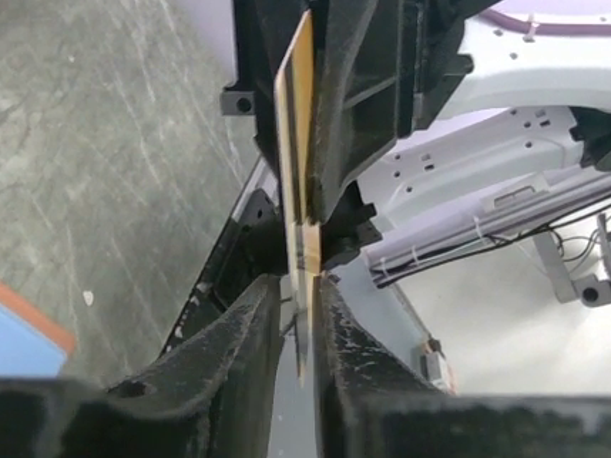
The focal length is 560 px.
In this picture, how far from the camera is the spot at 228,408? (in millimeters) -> about 71 millimeters
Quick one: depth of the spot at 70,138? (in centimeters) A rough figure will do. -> about 44 centimeters
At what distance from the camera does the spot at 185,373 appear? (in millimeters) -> about 82 millimeters
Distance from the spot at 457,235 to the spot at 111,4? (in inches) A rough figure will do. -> about 23 inches
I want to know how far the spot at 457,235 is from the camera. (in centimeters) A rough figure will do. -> about 86 centimeters
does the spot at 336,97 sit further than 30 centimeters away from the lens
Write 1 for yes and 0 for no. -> 0
